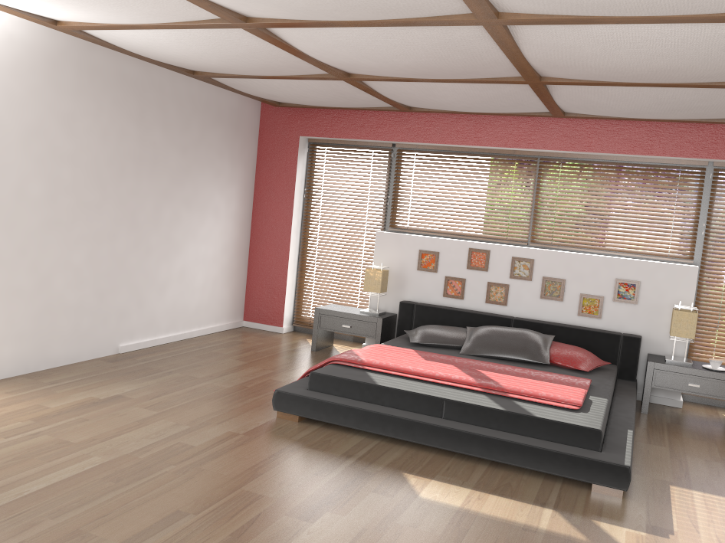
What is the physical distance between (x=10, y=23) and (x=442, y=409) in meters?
3.72

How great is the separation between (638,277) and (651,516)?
2.80 metres

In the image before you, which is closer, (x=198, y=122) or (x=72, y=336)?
(x=72, y=336)

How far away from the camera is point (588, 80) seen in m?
4.38

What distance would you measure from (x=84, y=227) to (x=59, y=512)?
282cm

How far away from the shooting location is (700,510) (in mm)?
3583

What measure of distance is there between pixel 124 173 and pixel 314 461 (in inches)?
121

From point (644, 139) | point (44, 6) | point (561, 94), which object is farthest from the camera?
point (644, 139)

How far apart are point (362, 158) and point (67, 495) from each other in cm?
473

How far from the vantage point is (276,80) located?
543 cm

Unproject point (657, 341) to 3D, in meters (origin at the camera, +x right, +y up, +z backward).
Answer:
(2.51, -0.59, -5.78)

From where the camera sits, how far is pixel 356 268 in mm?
7141

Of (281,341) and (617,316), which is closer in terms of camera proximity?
(617,316)

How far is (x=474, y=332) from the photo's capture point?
567 centimetres

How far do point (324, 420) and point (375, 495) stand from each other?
38.2 inches

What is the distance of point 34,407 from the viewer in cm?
421

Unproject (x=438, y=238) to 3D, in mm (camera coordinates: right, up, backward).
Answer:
(728, 315, -6479)

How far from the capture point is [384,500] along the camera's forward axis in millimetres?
3335

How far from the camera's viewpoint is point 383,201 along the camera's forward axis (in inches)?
274

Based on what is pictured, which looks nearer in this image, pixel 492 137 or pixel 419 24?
pixel 419 24

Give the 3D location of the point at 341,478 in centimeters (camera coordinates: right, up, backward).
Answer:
(-11, -108, -356)

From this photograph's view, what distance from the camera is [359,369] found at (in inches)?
184

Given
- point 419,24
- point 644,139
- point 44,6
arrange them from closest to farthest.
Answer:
point 419,24
point 44,6
point 644,139
